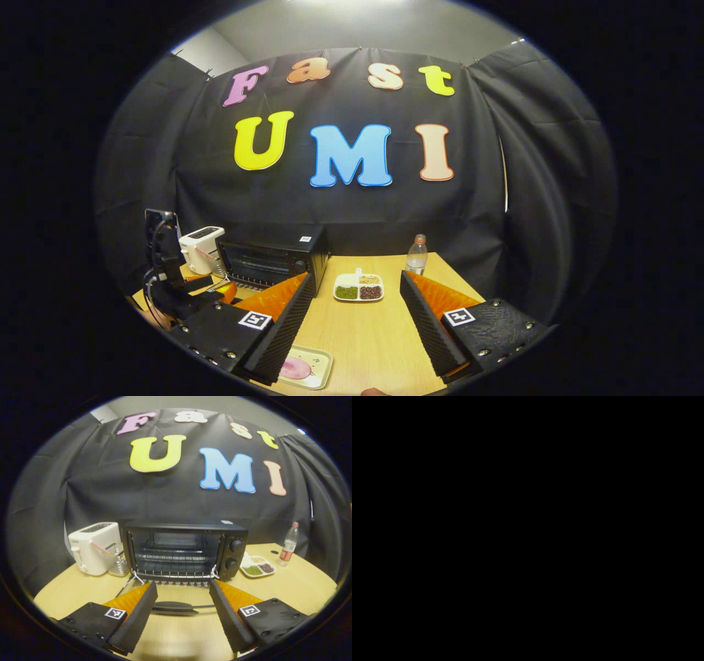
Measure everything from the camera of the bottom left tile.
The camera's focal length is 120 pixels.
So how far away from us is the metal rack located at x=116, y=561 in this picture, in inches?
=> It's roughly 13.9 inches from the lens.
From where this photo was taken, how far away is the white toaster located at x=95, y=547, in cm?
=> Its depth is about 31.4 centimeters.
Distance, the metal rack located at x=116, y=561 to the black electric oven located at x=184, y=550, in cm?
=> About 28.9 centimeters, straight-line.
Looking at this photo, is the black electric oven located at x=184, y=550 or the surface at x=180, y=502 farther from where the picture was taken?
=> Looks like the surface at x=180, y=502.
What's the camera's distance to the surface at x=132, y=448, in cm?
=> 53.0 centimeters.
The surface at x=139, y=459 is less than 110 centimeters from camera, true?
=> yes
